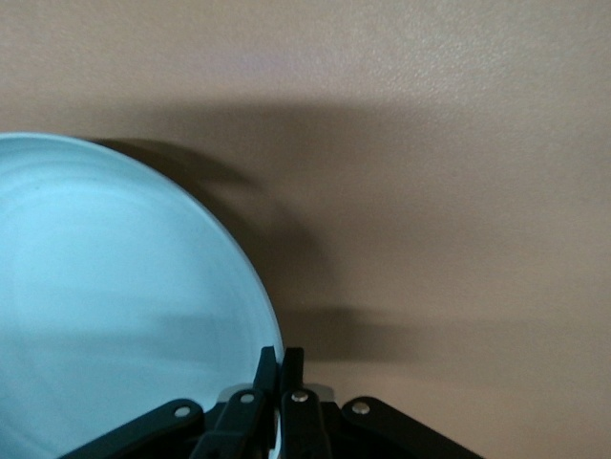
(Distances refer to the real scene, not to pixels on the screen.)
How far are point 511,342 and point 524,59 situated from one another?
116 mm

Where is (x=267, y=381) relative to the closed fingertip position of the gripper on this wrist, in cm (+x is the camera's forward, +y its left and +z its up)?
(-3.3, 0.3, 0.6)

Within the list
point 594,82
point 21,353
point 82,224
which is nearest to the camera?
point 594,82

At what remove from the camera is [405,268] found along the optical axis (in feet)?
0.52

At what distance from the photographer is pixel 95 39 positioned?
0.458 ft

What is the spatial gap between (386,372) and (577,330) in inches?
3.34

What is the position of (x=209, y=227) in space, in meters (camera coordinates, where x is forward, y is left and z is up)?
(0.144, 0.038, 0.002)

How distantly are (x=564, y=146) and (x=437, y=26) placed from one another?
6.5cm

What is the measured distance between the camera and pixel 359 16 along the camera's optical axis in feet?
0.43

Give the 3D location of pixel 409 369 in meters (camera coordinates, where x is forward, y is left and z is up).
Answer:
(0.172, -0.047, -0.065)

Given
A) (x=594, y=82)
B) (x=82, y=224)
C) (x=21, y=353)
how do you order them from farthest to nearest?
1. (x=21, y=353)
2. (x=82, y=224)
3. (x=594, y=82)

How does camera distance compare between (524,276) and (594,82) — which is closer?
(594,82)

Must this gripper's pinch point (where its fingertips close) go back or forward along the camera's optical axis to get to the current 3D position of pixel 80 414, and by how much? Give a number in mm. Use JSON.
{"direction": "forward", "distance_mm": 21}

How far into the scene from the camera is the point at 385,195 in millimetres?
149

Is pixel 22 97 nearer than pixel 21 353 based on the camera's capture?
Yes

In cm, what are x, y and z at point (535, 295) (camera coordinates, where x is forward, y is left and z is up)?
(15.6, -9.7, -2.7)

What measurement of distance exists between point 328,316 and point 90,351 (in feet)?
0.37

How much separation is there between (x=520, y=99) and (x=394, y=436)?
121 millimetres

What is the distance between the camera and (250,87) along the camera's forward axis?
0.14m

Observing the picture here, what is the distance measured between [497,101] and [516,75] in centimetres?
1.0

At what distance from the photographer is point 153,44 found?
0.454 feet

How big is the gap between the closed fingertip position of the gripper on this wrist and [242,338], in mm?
22

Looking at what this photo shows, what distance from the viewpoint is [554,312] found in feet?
0.52

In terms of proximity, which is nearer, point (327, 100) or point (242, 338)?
point (327, 100)

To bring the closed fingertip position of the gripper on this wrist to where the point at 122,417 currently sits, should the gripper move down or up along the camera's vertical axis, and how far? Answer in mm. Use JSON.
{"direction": "down", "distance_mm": 32}

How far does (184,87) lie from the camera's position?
14.2 centimetres

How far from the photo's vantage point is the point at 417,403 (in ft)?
0.58
